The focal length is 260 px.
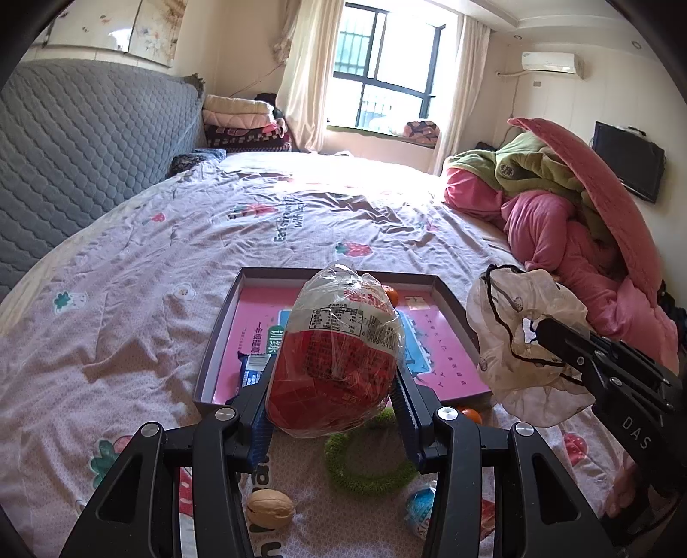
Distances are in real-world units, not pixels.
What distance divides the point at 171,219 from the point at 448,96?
10.523 feet

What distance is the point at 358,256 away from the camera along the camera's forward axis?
494 mm

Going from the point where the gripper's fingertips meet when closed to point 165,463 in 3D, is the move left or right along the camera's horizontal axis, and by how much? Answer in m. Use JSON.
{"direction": "left", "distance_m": 0.052}

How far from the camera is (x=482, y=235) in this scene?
2.378 feet

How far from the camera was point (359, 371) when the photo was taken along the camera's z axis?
90 mm

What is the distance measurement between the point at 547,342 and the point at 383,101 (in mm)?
3826

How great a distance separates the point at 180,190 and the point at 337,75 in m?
3.154

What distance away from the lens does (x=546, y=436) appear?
0.639ft

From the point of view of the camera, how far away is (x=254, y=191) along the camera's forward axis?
709 mm

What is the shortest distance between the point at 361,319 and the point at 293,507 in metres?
0.158

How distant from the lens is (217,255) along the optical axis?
0.415m

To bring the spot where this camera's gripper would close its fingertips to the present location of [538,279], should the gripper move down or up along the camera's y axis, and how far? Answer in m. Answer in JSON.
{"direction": "up", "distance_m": 0.044}

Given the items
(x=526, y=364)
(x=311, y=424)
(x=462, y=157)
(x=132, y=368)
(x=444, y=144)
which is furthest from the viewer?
(x=444, y=144)

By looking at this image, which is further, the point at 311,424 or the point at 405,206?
the point at 405,206

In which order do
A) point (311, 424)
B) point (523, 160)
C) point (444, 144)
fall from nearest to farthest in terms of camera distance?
point (311, 424)
point (523, 160)
point (444, 144)

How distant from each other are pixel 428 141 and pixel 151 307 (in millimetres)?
3193

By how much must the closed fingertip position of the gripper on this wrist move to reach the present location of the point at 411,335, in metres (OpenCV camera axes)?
(0.092, 0.018, 0.196)

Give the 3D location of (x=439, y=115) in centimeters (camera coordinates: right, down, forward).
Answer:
(122.0, -217.6, 252.4)

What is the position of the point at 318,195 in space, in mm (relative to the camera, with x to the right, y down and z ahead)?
(-61, -287, 732)

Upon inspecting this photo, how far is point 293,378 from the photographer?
0.087m

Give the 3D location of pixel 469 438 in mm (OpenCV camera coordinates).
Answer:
(38, 43, 63)

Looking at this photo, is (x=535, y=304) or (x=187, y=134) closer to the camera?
(x=535, y=304)

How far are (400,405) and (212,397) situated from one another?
0.198 meters

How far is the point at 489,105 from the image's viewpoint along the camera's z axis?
7.541 ft

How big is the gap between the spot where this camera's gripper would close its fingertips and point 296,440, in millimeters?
118

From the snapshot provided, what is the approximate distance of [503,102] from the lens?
221.2cm

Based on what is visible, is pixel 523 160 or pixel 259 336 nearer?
pixel 259 336
